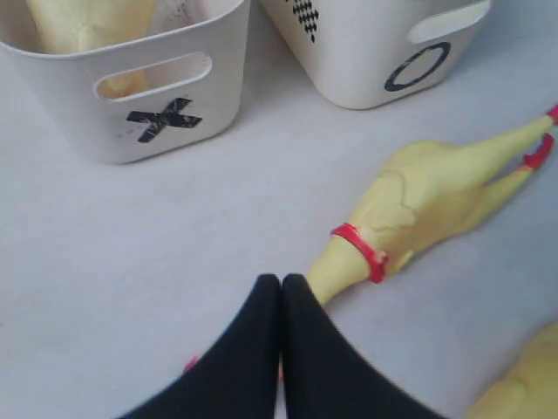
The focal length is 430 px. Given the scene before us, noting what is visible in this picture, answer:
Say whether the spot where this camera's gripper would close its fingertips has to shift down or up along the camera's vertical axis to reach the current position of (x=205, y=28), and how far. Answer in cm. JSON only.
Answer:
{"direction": "up", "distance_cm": 13.5}

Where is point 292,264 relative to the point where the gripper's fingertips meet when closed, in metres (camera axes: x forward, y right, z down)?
(0.235, 0.011, 0.030)

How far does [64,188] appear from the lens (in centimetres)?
37.1

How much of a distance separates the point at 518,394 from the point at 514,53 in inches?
15.00

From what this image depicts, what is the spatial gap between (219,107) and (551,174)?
0.322 metres

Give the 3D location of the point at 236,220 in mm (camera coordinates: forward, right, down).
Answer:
(369, -35, 26)

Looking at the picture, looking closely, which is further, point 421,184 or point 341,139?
point 341,139

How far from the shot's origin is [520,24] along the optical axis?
51.9 centimetres

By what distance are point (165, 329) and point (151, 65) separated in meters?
0.190

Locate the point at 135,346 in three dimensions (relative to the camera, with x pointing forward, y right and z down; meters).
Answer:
(0.315, -0.103, 0.114)

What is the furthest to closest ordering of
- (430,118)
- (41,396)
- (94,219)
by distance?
1. (430,118)
2. (94,219)
3. (41,396)

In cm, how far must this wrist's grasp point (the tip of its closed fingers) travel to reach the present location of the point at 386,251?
19.8

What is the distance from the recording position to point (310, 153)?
408 mm

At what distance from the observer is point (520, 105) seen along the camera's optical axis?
45.7 cm

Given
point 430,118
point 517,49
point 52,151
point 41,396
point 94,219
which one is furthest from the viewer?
point 517,49

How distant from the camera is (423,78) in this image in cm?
42.3

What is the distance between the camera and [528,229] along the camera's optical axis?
38.7 cm

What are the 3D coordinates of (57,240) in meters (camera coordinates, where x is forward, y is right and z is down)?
(0.349, -0.178, 0.041)

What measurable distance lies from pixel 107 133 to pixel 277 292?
27.3 cm

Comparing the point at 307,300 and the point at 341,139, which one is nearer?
the point at 307,300

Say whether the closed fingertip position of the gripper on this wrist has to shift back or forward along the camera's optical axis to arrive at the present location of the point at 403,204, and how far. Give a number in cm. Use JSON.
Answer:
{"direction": "forward", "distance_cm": 17.7}

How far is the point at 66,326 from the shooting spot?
319 millimetres

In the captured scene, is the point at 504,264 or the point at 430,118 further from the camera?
the point at 430,118

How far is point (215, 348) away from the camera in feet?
0.260

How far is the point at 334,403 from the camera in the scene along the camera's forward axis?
0.203 feet

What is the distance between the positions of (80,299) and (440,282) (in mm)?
285

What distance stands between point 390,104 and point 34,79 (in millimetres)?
320
